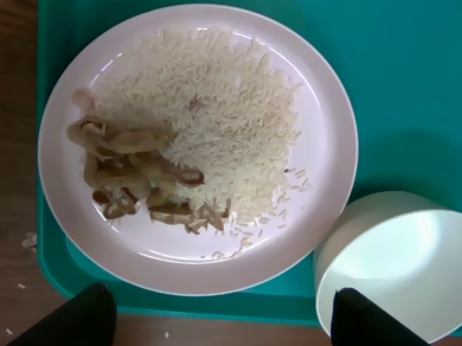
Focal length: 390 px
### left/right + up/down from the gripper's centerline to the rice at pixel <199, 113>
1.4 centimeters to the left / 0.4 centimeters up

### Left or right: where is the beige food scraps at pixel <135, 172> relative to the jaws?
left

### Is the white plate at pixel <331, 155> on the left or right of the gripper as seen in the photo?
right

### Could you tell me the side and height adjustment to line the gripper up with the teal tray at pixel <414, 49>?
11.3 centimeters to the right / 3.5 centimeters up

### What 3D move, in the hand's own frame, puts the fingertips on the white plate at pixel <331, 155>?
6.6 centimeters to the right / 2.6 centimeters down / 14.8 centimeters forward

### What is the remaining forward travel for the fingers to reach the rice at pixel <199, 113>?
~13.8 centimeters

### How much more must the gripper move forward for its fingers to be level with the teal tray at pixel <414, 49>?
~16.6 centimeters

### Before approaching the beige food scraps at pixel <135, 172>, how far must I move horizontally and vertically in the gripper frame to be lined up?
5.0 centimeters to the left / 2.7 centimeters down

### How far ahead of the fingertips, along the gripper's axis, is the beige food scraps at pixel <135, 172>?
~12.5 centimeters

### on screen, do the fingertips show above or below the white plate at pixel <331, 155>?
below

